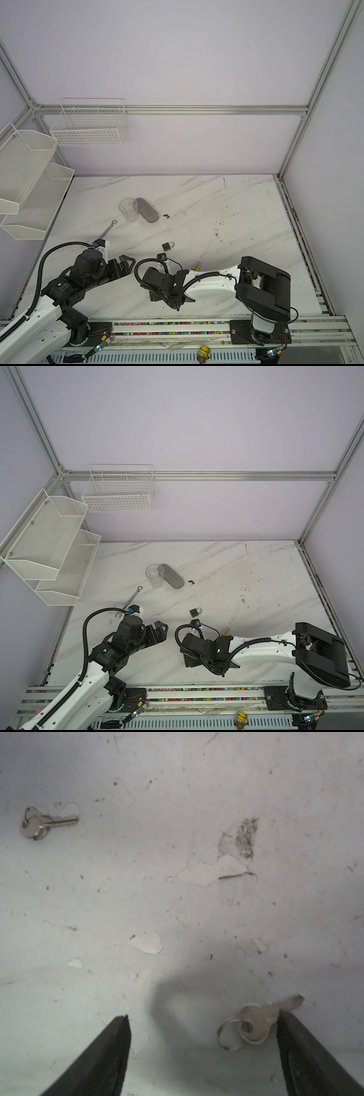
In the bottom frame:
Measured sideways from the fingers, the position of the ringed key located at <259, 1020> is one inch to the right.
